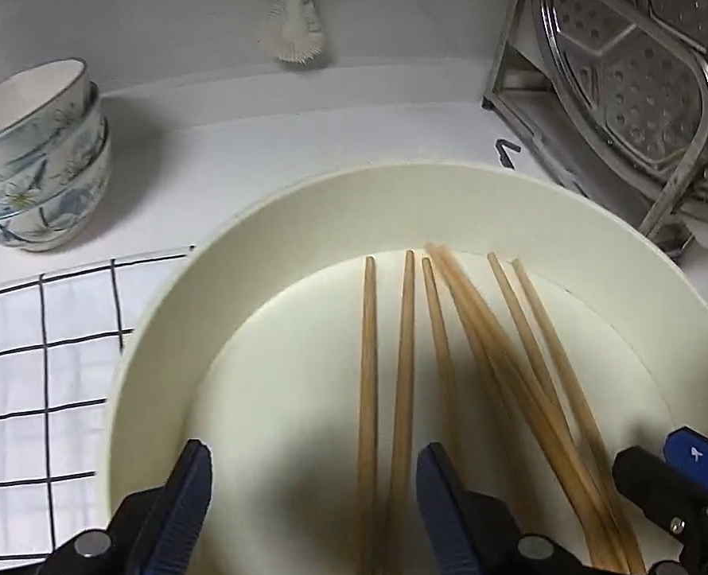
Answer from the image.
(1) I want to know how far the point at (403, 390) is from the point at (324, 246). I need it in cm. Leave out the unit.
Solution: 8.2
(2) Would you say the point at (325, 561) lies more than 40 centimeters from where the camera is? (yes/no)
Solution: No
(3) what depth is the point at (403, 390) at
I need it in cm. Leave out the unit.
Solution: 22.2
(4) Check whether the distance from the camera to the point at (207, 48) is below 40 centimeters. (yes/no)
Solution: Yes
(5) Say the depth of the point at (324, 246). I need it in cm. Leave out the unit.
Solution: 24.8
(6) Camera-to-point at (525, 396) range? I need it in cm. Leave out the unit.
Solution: 22.3
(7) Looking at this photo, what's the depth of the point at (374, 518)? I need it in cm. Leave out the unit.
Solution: 18.6
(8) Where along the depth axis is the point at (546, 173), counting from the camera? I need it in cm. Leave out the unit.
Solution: 38.3
